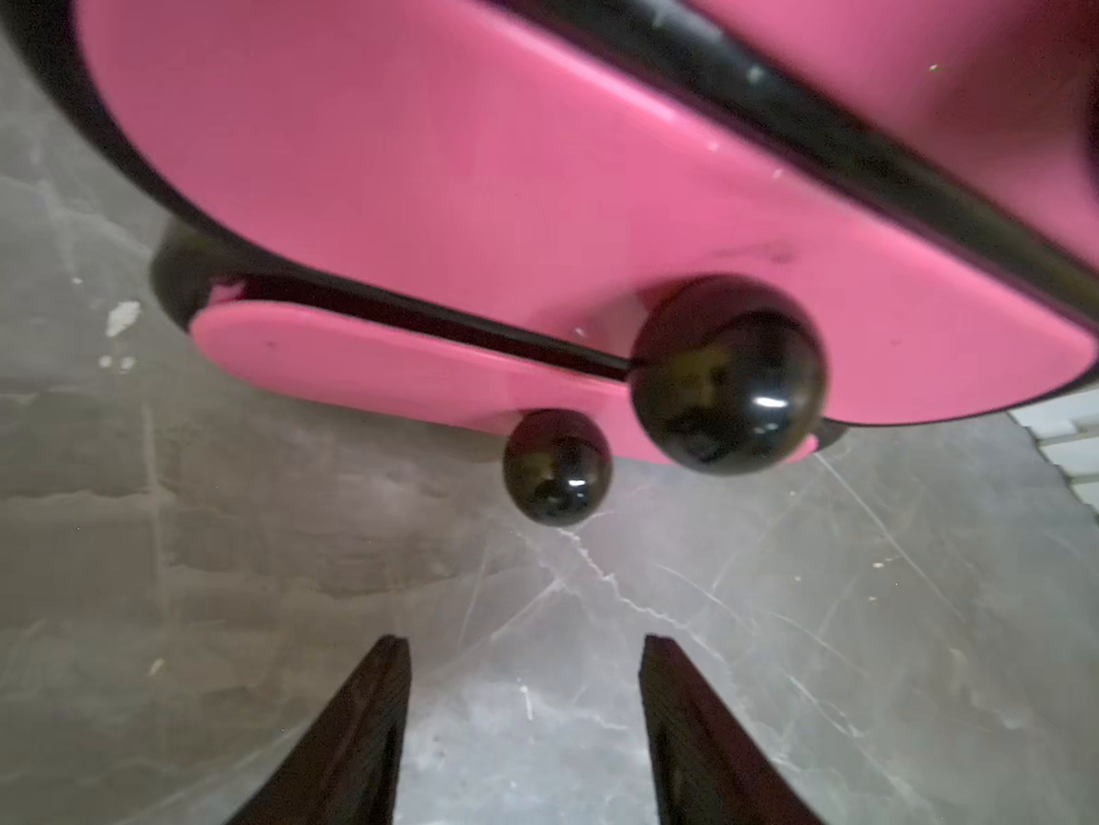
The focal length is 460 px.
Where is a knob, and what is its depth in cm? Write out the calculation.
Position in the image: (558, 455)
Endpoints: (557, 410), (557, 525)
Apparent span = 525 - 410 = 115 px
Actual span ≈ 2.9 cm
Distance = focal length * actual span / apparent span = 460 * 2.9 / 115 = 11.6 cm
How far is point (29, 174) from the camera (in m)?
0.13
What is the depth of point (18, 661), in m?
0.10
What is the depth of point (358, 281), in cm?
7.9
